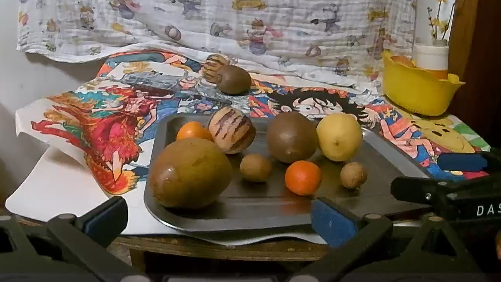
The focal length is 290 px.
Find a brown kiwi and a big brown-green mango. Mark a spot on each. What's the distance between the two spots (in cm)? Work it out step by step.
Brown kiwi: at (292, 136), depth ≈ 28.1 cm
Big brown-green mango: at (191, 173), depth ≈ 18.9 cm
Gap across the image ≈ 9.4 cm
Depth gap = 28.1 - 18.9 = 9.2 cm
Straight-line distance = √(gap across the image² + depth gap²) = √(9.4² + 9.2²) = 13.2 cm
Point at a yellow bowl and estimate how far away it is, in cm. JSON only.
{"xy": [418, 89], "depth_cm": 47.5}
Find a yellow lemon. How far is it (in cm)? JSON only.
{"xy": [340, 137], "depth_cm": 28.7}
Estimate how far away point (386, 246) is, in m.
0.079
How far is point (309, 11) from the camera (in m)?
0.562
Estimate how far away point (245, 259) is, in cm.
20.2
